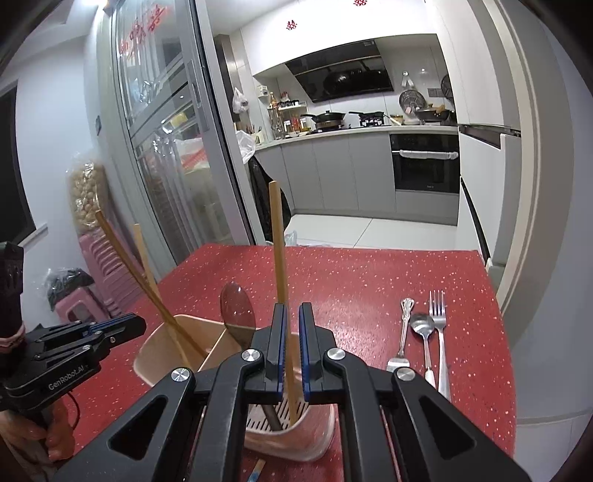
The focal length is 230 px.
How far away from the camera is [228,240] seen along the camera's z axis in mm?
863

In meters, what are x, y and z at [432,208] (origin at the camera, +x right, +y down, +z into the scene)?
(1.115, -0.355, 1.505)

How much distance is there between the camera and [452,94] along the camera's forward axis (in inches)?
47.93

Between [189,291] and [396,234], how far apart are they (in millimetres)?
1515

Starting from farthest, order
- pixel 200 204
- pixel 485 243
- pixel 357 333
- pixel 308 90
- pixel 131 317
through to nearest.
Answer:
pixel 308 90 > pixel 200 204 > pixel 485 243 > pixel 357 333 > pixel 131 317

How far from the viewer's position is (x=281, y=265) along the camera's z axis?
13.3 cm

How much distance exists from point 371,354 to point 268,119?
2460mm

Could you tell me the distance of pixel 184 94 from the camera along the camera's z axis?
18.68 inches

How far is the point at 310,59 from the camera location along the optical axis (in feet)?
5.001

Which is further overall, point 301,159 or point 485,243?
point 301,159

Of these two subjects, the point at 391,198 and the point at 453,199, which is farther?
the point at 391,198

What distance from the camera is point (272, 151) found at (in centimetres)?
211.7

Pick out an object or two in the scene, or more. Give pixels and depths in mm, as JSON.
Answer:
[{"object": "holder", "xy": [159, 351], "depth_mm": 175}, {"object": "silver utensil", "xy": [402, 334], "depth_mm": 262}, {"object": "spoon", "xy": [423, 330], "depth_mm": 250}, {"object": "single chopstick", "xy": [279, 252], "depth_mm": 135}]

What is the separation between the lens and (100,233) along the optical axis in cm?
104.2

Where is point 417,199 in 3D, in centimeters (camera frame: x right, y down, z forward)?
(99.9, -42.4, 155.7)

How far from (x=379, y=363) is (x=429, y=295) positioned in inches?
5.40

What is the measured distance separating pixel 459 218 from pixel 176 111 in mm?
1387

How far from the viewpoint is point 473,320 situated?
0.774 feet
